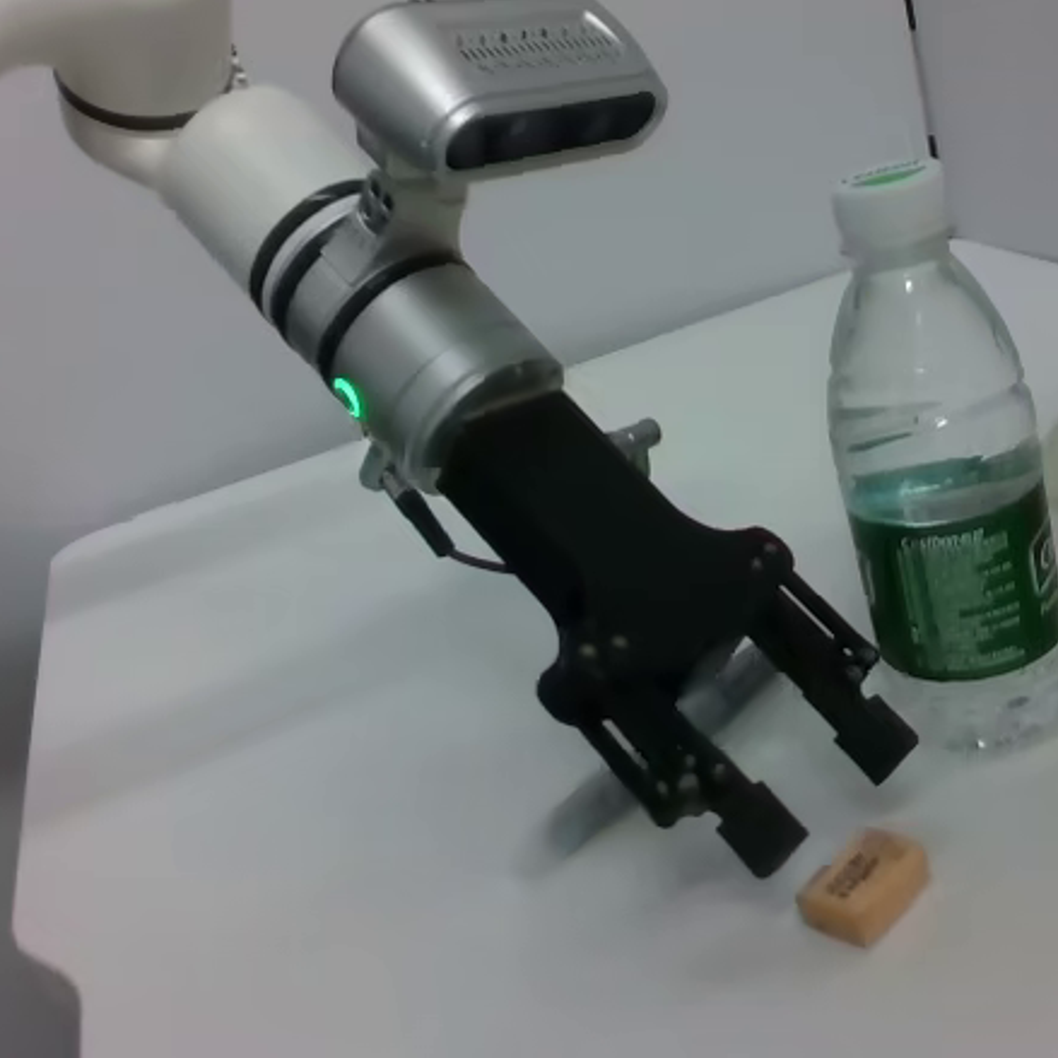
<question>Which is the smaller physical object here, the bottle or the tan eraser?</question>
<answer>the tan eraser</answer>
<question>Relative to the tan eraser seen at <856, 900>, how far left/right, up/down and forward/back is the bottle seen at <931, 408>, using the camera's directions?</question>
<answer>right: 25 mm / up: 132 mm / forward: 24 mm</answer>
